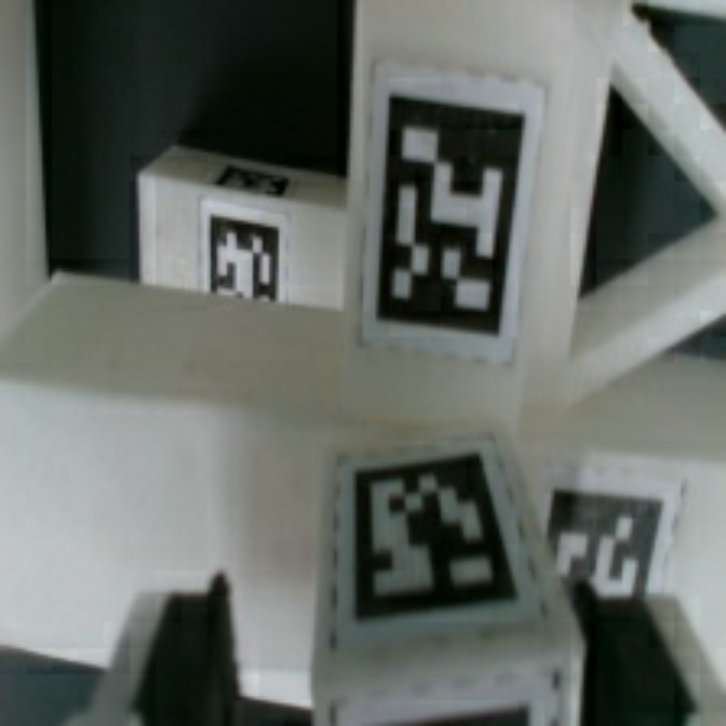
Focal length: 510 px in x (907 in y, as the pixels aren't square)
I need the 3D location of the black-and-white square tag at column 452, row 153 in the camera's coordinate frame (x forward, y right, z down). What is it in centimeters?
(7.8, 1.3, -1.7)
